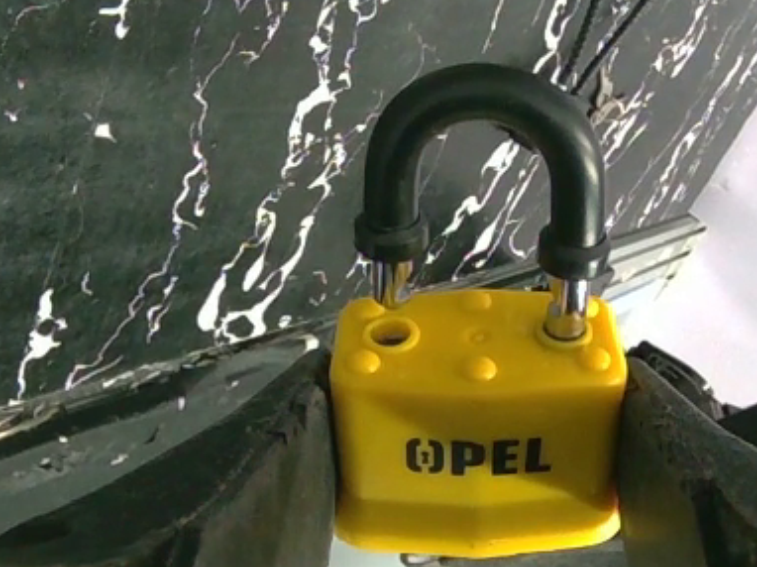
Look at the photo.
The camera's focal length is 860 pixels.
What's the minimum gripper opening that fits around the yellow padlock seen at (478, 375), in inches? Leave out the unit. 1.6
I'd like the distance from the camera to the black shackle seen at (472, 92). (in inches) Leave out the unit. 4.2
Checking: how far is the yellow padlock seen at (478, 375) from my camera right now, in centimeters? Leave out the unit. 12.0
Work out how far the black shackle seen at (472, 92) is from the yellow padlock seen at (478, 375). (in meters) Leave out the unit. 0.040
